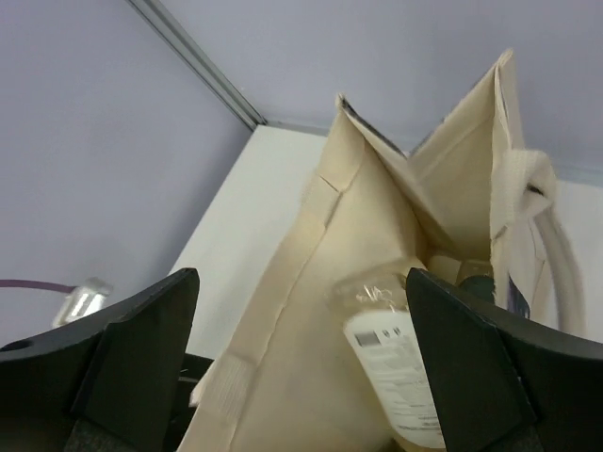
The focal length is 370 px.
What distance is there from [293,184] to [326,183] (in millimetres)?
436

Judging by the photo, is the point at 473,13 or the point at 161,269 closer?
the point at 473,13

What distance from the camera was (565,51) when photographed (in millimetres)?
327

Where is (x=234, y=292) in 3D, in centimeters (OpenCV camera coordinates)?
(-12.0, 10.5, 62.3)

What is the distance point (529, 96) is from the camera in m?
0.39

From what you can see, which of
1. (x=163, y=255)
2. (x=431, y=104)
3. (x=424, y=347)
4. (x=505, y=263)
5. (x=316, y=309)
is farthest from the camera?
(x=163, y=255)

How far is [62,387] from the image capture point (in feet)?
0.22

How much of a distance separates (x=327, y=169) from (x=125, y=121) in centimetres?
50.5

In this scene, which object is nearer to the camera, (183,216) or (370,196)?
(370,196)

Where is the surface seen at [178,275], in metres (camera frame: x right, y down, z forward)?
(-0.047, 0.017, 0.136)

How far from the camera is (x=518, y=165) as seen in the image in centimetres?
17.7

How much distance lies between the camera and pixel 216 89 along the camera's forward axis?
2.311ft

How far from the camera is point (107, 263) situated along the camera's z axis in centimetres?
65.3

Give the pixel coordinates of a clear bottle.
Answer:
(399, 358)

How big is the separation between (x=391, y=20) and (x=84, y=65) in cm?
44.1

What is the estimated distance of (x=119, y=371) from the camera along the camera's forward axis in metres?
0.09

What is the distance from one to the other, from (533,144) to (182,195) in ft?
1.96

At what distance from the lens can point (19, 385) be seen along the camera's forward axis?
0.06m
